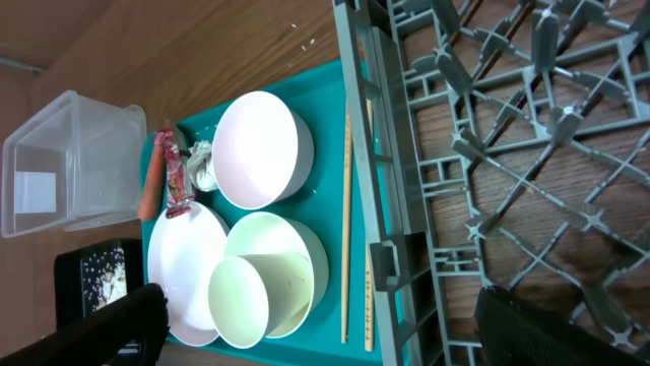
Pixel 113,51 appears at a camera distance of 0.618 m.
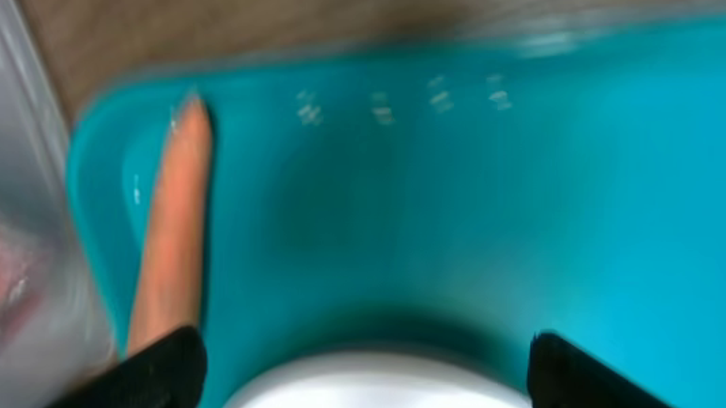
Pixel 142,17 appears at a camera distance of 0.169 m.
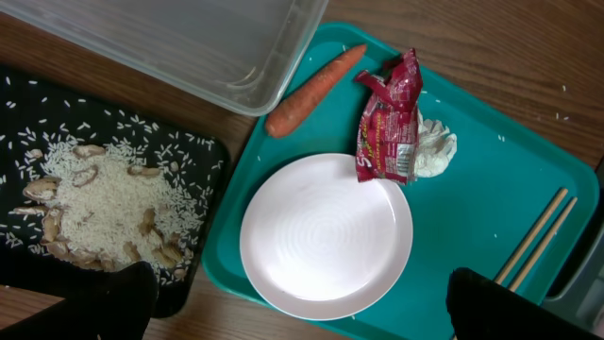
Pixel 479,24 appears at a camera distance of 0.337 m.
